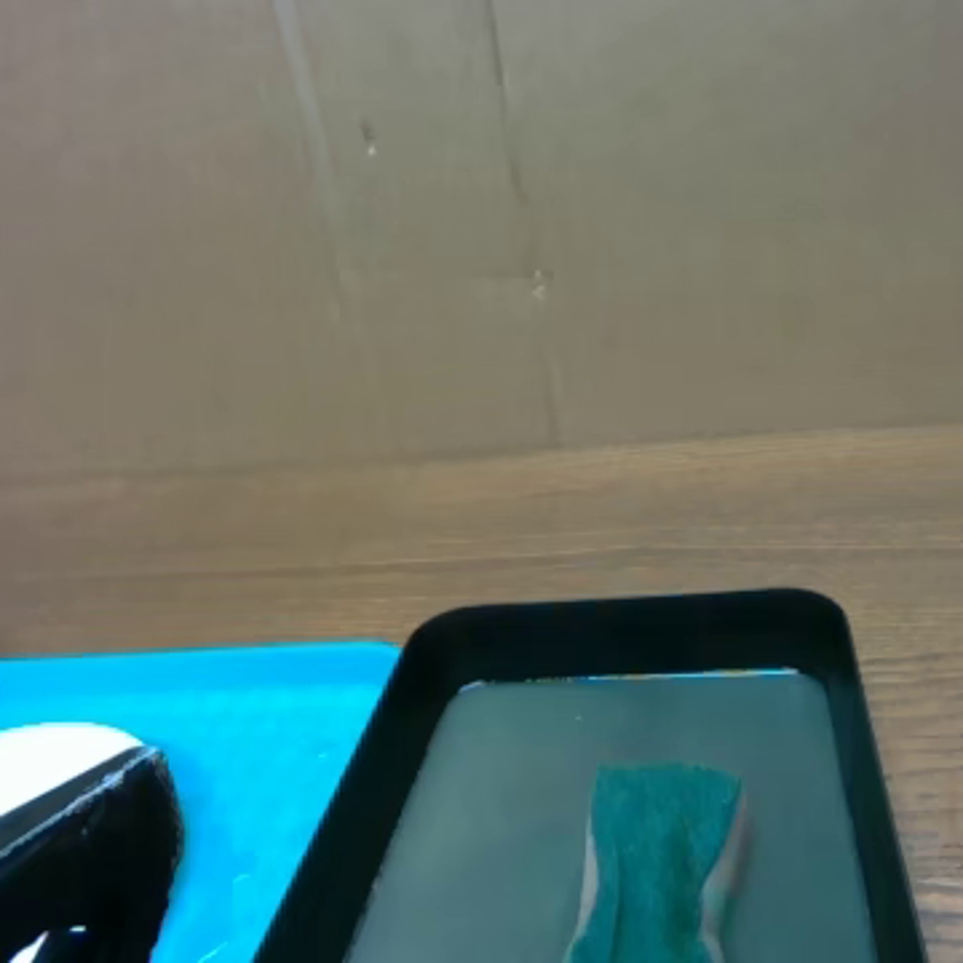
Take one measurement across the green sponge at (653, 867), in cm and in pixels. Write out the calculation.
Physical span ≈ 4.7 cm
Edge pixels: (585, 857), (731, 880)
Span in the image = √((731 − 585)² + (880 − 857)²) = 148 px
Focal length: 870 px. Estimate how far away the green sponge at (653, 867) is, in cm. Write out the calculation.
Depth = focal length × physical span / span in the image = 870 × 4.7 / 148 = 27.6 cm
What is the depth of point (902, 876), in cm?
24.9
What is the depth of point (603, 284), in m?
0.604
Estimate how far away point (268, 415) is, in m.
0.693
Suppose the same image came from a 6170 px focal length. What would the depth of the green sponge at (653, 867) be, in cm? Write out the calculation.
Depth = focal length × physical span / span in the image = 6170 × 4.7 / 148 = 195.9 cm
